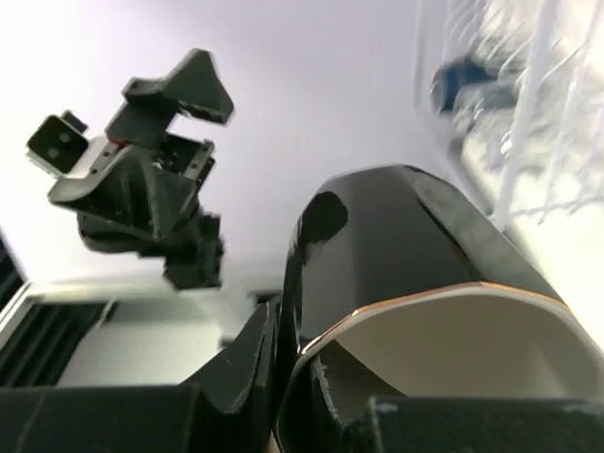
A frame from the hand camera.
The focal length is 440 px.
What is the distance between the camera and the point at (x=299, y=320)?
1. 102 millimeters
2. 57 millimeters
1. 102 millimeters
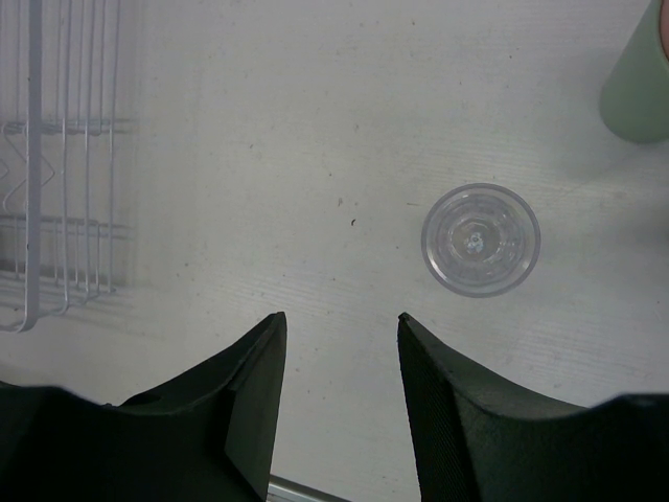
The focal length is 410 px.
What is the distance between the camera and the point at (x=453, y=390)?
1. 44 millimeters
2. 79 millimeters
2. 79 millimeters
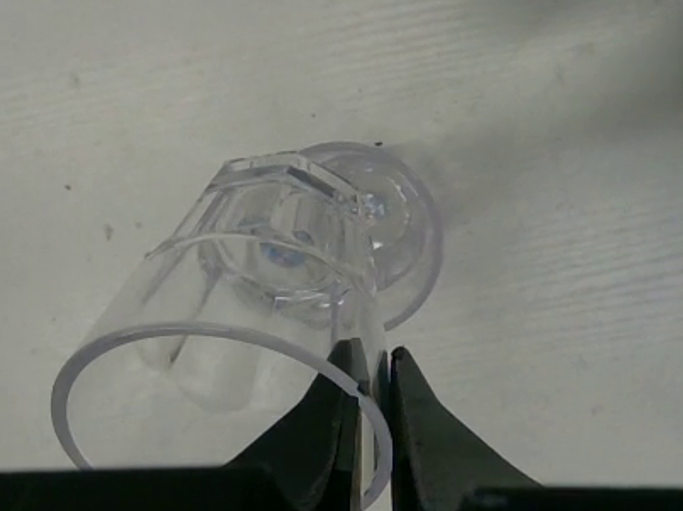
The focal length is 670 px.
What is the distance between the camera and the point at (x=476, y=50)?
1. 155 millimeters
2. 256 millimeters
3. 423 millimeters
4. 700 millimeters
2. 256 millimeters
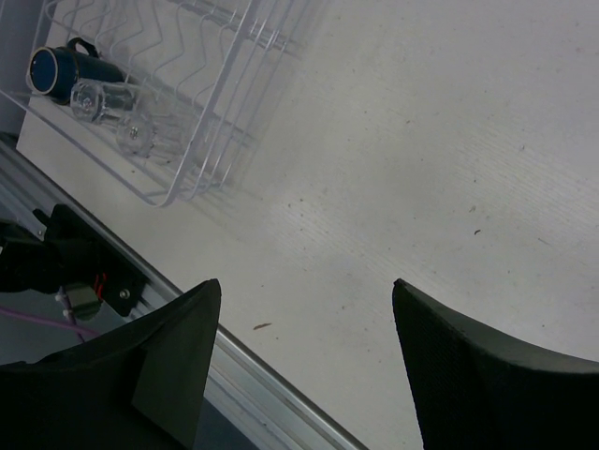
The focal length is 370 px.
What is the distance between the camera and the point at (x=407, y=424)?
1. 373 millimeters
2. 712 millimeters
3. 1358 millimeters
4. 2593 millimeters
1. 373 millimeters
